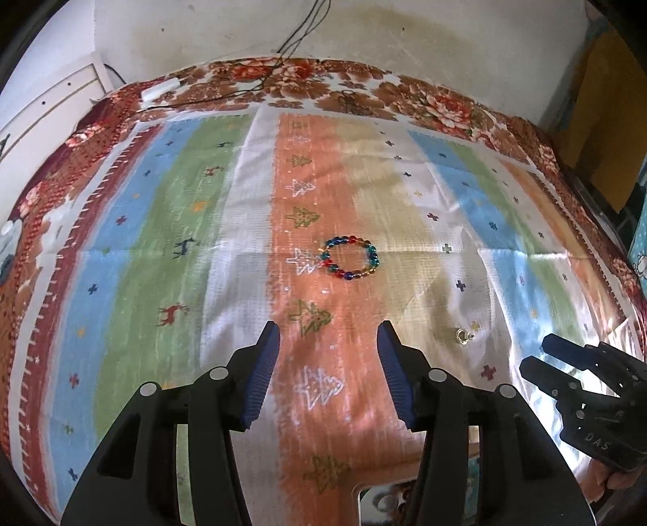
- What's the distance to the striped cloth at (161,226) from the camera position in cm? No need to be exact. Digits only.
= 27
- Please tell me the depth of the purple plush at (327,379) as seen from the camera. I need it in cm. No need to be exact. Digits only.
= Purple plush not visible.
